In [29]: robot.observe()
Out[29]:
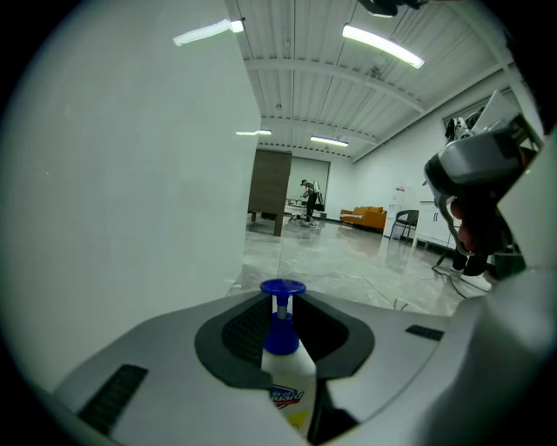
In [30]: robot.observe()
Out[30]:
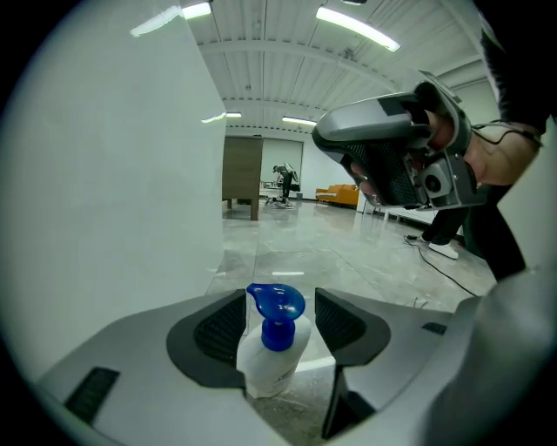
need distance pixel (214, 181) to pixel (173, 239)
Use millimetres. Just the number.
260

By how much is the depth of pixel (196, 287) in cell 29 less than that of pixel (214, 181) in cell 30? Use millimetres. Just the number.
197

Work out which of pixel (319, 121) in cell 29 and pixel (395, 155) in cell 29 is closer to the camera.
pixel (395, 155) in cell 29

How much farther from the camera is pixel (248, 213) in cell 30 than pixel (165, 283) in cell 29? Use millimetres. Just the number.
1491

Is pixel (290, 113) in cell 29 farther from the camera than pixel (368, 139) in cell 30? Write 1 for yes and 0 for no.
1

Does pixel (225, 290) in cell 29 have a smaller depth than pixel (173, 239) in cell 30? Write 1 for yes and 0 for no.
0

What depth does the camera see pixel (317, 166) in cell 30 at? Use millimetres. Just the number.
4638

